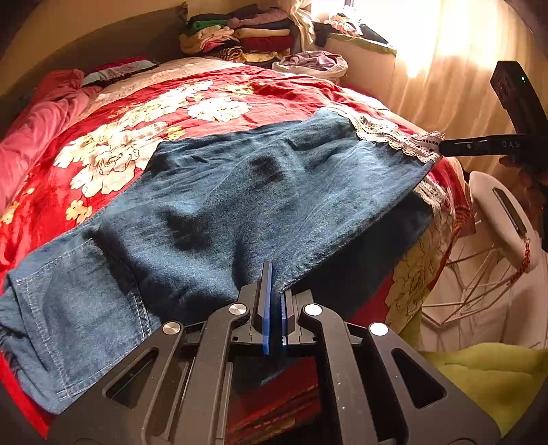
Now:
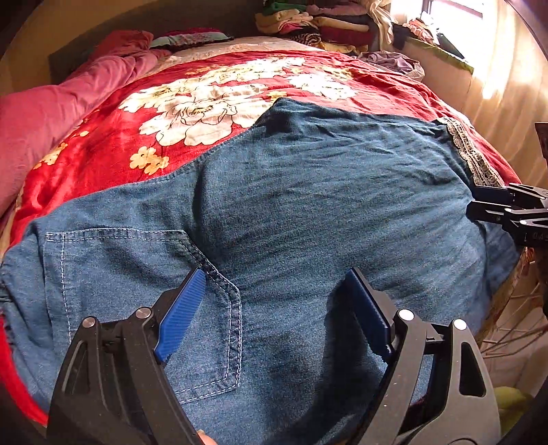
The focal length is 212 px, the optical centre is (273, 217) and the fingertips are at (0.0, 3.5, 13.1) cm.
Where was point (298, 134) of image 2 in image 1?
[175, 168]
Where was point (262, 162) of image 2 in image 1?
[147, 196]
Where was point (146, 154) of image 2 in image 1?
[76, 207]
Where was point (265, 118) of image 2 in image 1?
[150, 163]
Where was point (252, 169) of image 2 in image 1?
[139, 203]
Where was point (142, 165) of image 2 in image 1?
[74, 216]
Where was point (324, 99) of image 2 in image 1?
[215, 123]
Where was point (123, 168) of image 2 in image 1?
[62, 221]
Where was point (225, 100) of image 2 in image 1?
[132, 145]
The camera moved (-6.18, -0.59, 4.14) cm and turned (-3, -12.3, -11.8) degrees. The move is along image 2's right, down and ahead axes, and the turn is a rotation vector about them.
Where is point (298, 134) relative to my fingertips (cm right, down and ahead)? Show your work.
Same point in image 1: (175, 168)
Lens distortion: too large to triangulate
Depth by eye ≈ 15.9 cm
Right of the camera ≈ 2.0 cm
Down from the camera ≈ -6.7 cm
Offset = (right, down, depth) - fingertips = (2.0, -6.7, 15.9) - (0.0, 3.5, 13.1) = (2.0, -10.2, 2.8) cm
Between the fingers? no
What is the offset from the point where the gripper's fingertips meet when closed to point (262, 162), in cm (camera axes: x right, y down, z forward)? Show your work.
Same point in image 1: (147, 196)
Lens distortion: too large to triangulate
Depth by eye ≈ 14.3 cm
Right of the camera = (x - centre x) · depth / focal length = (262 - 273) · 14.3 / 212 = -0.7 cm
Down from the camera = (y - centre y) · depth / focal length = (162 - 217) · 14.3 / 212 = -3.7 cm
Offset = (right, down, depth) - fingertips = (-0.7, -3.7, 14.3) - (0.0, 3.5, 13.1) = (-0.7, -7.2, 1.2) cm
Between the fingers? no
